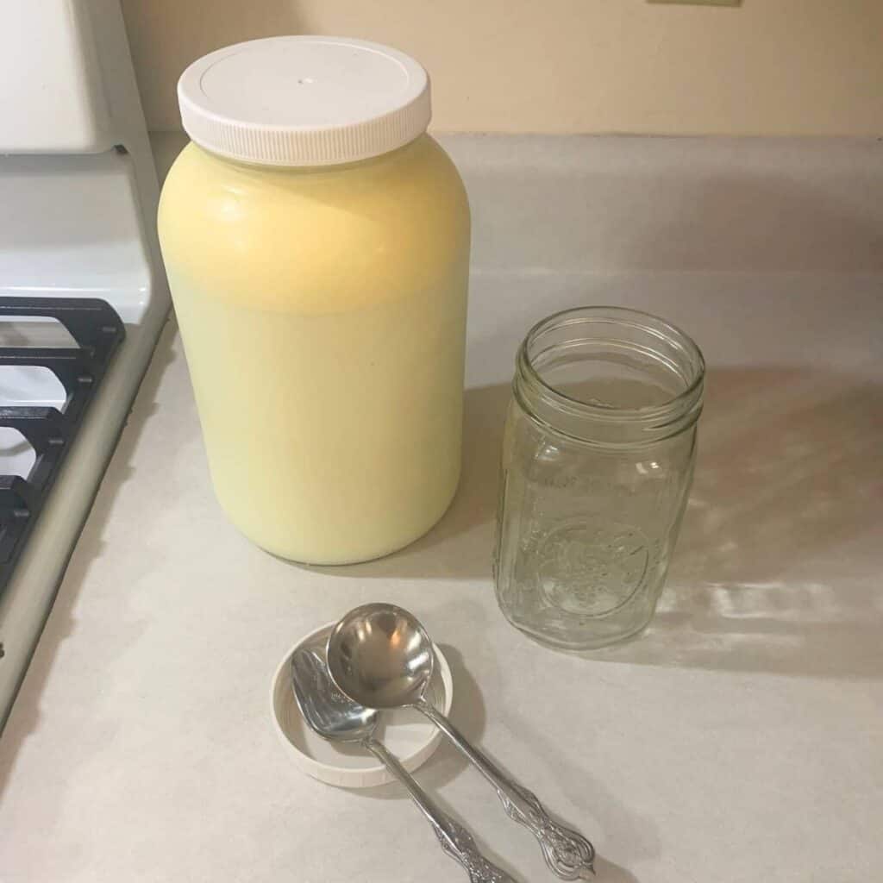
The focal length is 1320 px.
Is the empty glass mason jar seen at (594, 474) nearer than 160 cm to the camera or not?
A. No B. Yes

B.

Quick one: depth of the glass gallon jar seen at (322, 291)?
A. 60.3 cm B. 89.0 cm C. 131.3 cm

A.

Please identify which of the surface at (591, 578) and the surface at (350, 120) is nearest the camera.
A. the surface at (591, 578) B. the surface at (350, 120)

B.

